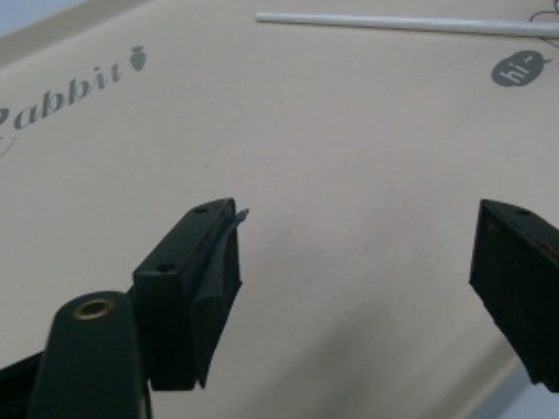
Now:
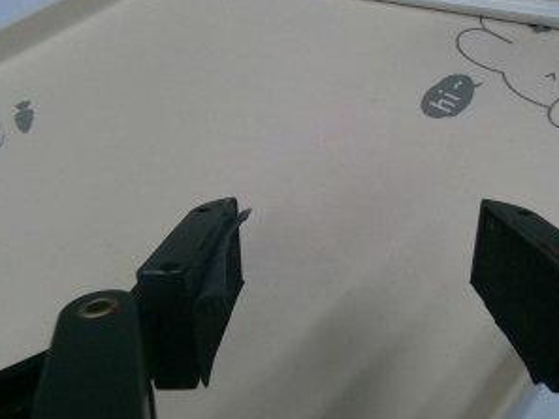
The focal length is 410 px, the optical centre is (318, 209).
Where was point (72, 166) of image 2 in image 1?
[177, 100]
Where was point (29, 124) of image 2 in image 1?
[142, 64]
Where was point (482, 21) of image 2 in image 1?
[557, 3]
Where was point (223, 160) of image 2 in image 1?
[307, 106]
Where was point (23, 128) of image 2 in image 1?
[137, 67]
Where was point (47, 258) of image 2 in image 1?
[155, 171]
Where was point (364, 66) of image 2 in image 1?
[440, 38]
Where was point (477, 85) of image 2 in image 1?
[547, 61]
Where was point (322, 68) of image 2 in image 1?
[401, 37]
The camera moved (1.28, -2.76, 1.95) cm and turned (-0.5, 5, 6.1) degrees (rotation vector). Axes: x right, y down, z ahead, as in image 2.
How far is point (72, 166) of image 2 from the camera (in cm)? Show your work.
In image 1: (177, 100)
Lens distortion: small
Without the rotation = (177, 100) rotated by (0.5, -5, -6.1) degrees = (124, 110)
Parallax in y = 110 - 166 = -56 px
Pixels from centre = 110 - 209 = -99 px
Depth = (focal length * move down - pixels from centre * move ahead) / parallax = (410 * (-2.76) - (-99) * 1.95) / (-56) = (-1131.6 - (-193.05)) / (-56) = -938.55 / (-56) = 16.8 cm
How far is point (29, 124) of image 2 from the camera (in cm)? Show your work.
In image 1: (142, 64)
Lens distortion: small
Without the rotation = (142, 64) rotated by (0.5, -5, -6.1) degrees = (82, 76)
Parallax in x = 82 - 29 = 53 px
Pixels from centre = 82 - 318 = -236 px
Depth = (focal length * move right - pixels from centre * move ahead) / parallax = (410 * 1.28 - (-236) * 1.95) / 53 = (524.8 - (-460.2)) / 53 = 985 / 53 = 18.6 cm
